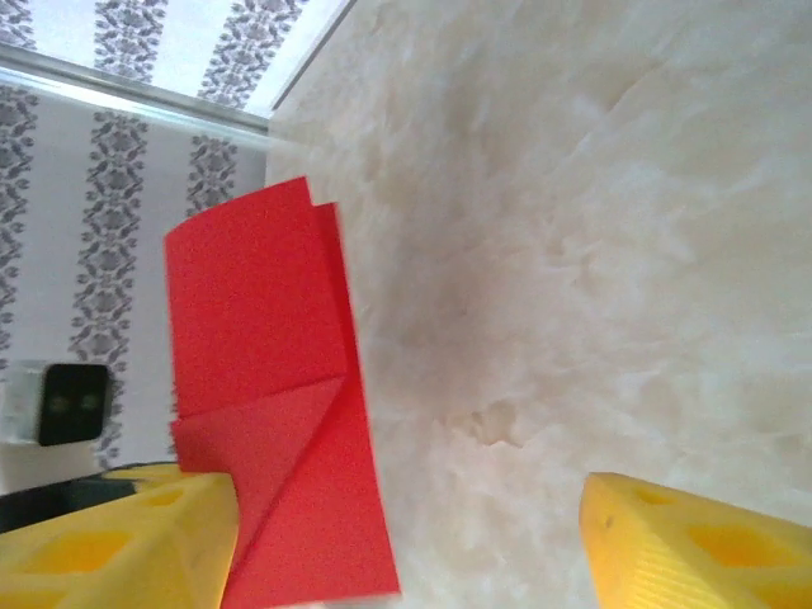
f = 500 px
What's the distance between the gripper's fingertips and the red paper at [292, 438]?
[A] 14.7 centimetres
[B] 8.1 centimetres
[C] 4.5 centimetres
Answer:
[A]
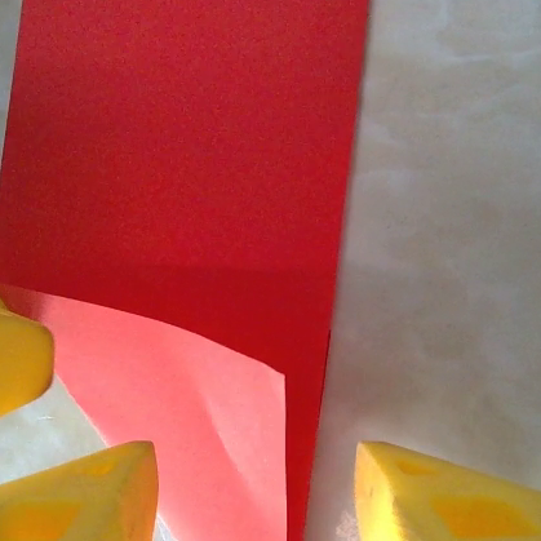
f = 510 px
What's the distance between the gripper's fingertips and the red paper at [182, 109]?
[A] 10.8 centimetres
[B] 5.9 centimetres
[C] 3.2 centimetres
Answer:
[A]
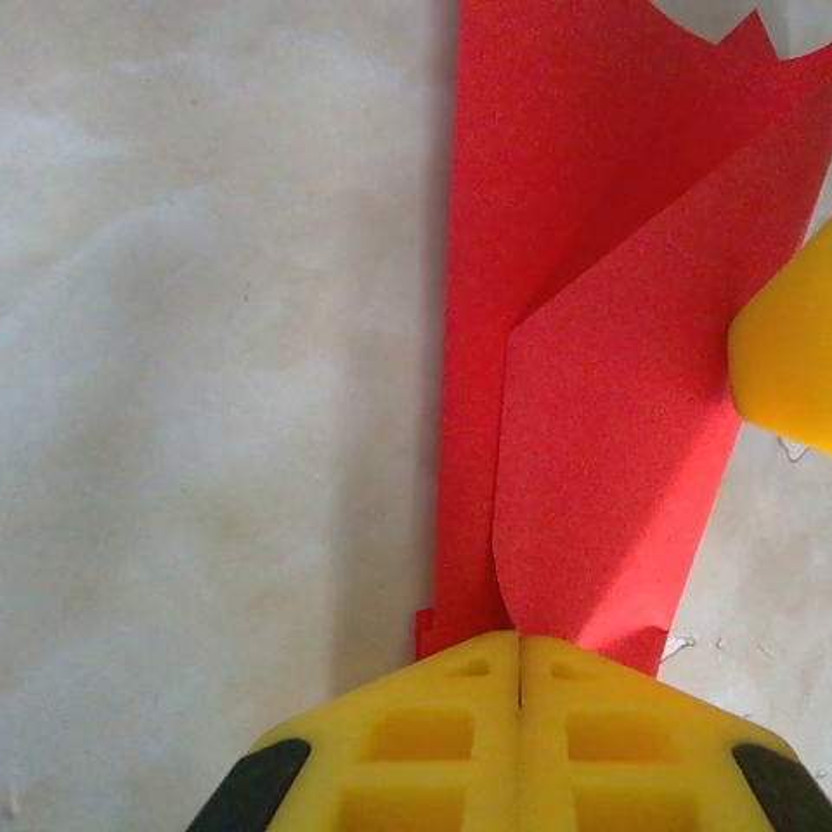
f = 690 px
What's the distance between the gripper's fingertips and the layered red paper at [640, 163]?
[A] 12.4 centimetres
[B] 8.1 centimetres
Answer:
[B]
